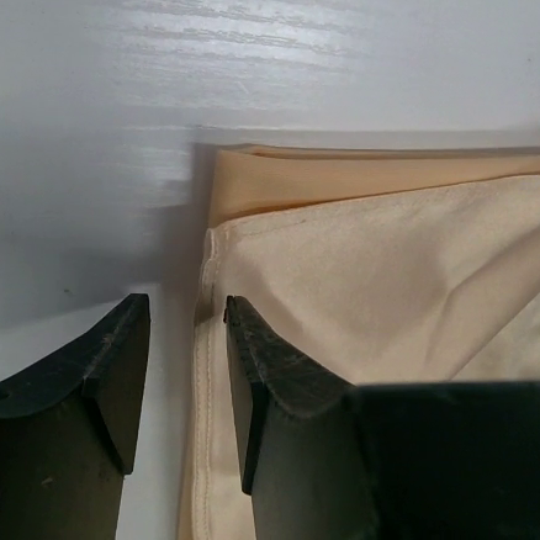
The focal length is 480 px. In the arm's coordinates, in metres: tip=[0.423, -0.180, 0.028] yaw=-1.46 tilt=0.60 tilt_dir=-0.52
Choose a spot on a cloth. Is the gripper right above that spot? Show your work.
Cloth: pixel (461, 281)
Where the gripper would land: (175, 287)
Error right in the picture ≈ 0.132 m
Error up in the picture ≈ -0.024 m
Picture right, in the arm's axes = (cos(yaw), sin(yaw)) = (cos(-1.46), sin(-1.46)) = (0.111, -0.994)
Picture up, in the arm's axes = (-sin(yaw), cos(yaw)) = (0.994, 0.111)
Move = error right × picture right + error up × picture up = 0.132 × (0.111, -0.994) + (-0.024) × (0.994, 0.111) = (-0.009, -0.134) m
New position = tip + move = (0.423, -0.180) + (-0.009, -0.134) = (0.414, -0.314) m
Distance to move = √((-0.009)² + (-0.134)²) = 0.134 m
Lined up (within 0.02 m)? 0.134 ≥ 0.02, so no
